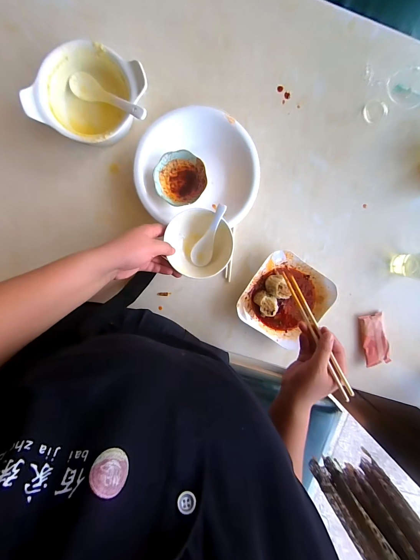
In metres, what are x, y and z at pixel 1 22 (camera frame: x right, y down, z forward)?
(-0.369, -0.456, 0.461)

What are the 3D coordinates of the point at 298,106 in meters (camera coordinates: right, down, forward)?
(0.171, -0.335, 0.503)

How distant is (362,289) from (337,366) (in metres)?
0.248

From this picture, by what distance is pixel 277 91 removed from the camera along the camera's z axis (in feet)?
1.638

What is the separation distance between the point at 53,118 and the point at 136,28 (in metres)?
0.228

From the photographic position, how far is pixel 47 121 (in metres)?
0.434

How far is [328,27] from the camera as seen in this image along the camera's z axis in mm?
485

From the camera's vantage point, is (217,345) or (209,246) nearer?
(209,246)

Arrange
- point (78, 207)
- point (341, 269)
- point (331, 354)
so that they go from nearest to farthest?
point (331, 354), point (78, 207), point (341, 269)

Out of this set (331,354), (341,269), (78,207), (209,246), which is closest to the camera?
(331,354)

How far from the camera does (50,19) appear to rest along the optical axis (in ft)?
1.526

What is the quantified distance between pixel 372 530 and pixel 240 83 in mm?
970

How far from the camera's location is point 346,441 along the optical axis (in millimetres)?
1434

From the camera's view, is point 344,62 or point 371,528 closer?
point 344,62

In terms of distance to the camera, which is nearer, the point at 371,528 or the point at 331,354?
the point at 331,354

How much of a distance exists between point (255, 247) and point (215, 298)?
13.2 cm

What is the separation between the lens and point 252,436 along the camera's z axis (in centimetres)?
22.2

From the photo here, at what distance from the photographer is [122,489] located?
0.148 m

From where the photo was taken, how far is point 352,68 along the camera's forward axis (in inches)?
19.50

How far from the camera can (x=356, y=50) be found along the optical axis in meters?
0.488

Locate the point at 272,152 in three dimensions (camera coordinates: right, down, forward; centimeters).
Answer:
(12.2, -25.1, 51.1)

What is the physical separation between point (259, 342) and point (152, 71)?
574 millimetres

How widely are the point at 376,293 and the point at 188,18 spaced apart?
0.662 m
